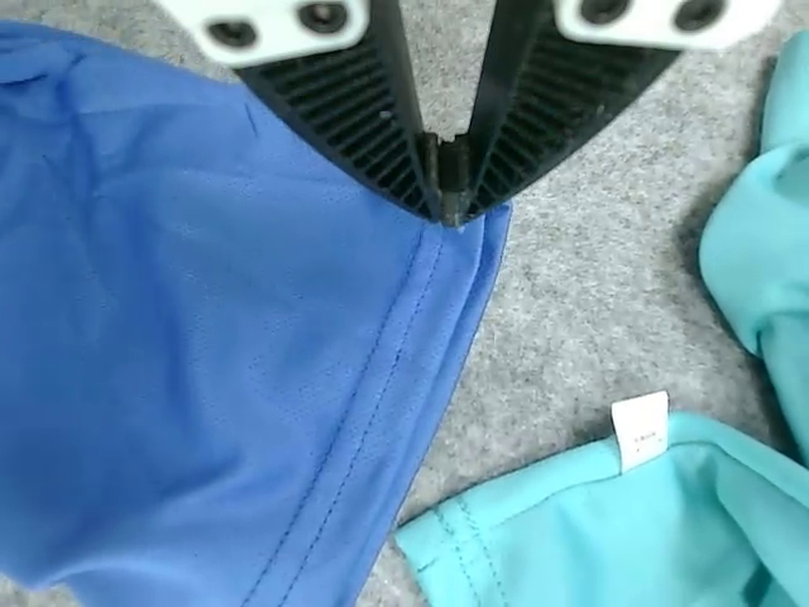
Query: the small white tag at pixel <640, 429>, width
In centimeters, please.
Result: about 1.3 cm
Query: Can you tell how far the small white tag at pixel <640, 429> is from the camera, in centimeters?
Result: about 14.3 cm
